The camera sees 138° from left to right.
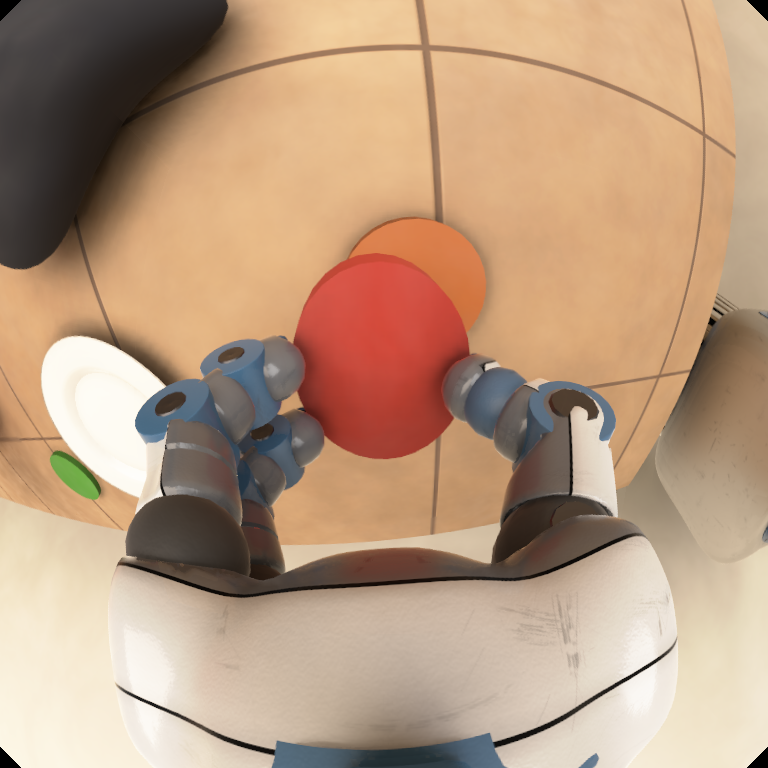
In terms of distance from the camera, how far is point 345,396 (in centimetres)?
11.9

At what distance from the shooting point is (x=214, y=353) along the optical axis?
0.090 metres

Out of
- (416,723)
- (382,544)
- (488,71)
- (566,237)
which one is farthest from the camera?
(382,544)

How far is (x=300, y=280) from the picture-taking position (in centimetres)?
18.9

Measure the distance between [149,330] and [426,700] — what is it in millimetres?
264

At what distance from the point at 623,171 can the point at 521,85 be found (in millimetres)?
97

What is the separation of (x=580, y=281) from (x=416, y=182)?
0.459 feet

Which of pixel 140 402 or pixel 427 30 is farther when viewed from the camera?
pixel 140 402

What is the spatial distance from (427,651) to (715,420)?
1.659ft

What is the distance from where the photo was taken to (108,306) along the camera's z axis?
0.179 m

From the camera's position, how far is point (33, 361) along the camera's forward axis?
0.626ft

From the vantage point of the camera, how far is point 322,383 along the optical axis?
0.115 metres

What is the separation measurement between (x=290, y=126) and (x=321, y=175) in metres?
0.037

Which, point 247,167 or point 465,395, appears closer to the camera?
point 465,395

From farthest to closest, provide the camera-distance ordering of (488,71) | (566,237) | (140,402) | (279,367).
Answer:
(140,402), (566,237), (488,71), (279,367)

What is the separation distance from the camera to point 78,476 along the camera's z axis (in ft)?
0.928

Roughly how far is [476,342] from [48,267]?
36.5 centimetres

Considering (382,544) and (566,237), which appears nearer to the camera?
(566,237)

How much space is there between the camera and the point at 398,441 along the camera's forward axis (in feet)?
0.442

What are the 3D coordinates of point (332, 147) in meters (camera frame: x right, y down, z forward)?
(-0.029, -0.133, 0.144)

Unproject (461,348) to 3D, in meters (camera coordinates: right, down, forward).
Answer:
(0.028, -0.013, 0.112)

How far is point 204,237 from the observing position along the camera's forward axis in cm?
16.5

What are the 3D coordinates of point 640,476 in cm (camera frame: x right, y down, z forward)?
(66.9, 24.1, 61.7)
